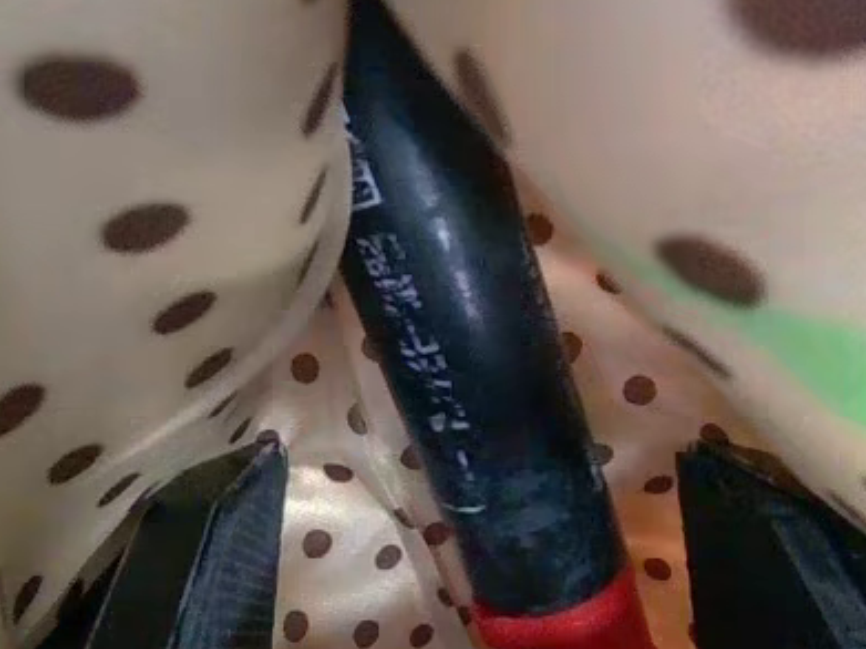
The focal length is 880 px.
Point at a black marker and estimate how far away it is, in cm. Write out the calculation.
Pixel: (459, 384)
Opposite edges: (399, 407), (564, 355)
Size in the image = √((564 − 399)² + (407 − 355)²) = 173 px
True size ≈ 2.0 cm
Distance from the camera = focal length × true size / size in the image = 880 × 2.0 / 173 = 10.2 cm
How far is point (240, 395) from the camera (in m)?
0.09
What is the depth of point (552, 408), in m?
0.10
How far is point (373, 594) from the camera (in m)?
0.15
